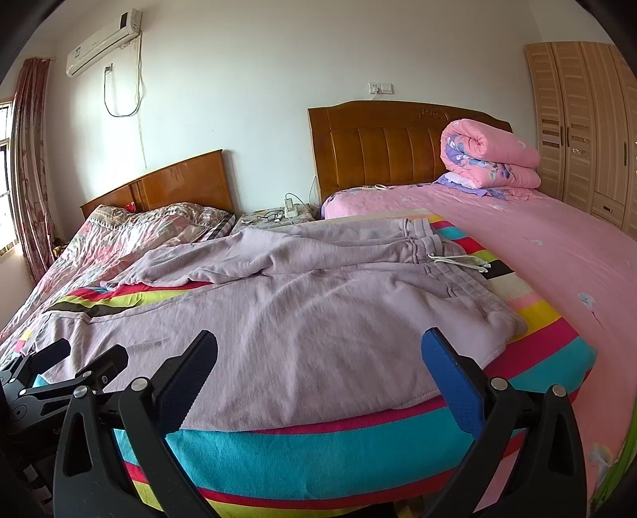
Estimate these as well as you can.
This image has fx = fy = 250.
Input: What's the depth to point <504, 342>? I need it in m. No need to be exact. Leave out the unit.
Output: 0.19
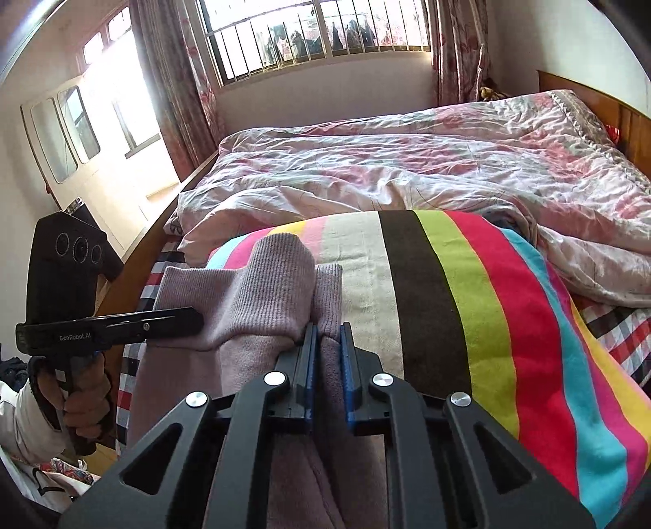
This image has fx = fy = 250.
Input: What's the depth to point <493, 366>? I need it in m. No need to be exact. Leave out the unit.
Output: 0.13
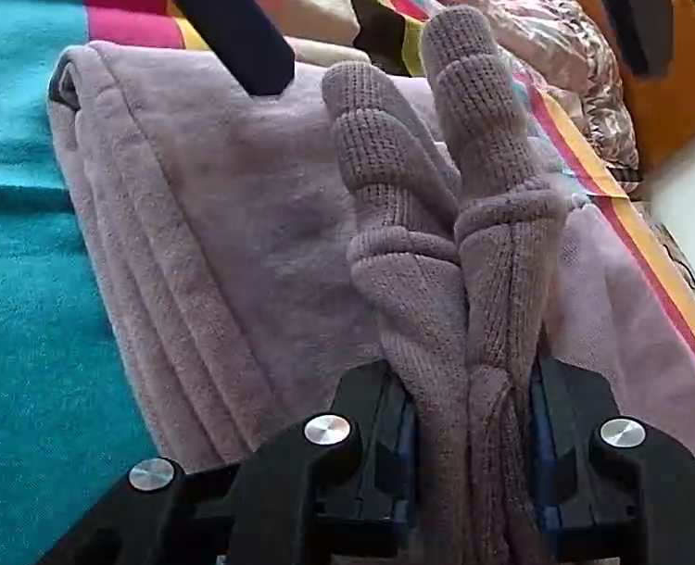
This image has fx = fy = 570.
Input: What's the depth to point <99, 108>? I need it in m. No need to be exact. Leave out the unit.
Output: 0.15
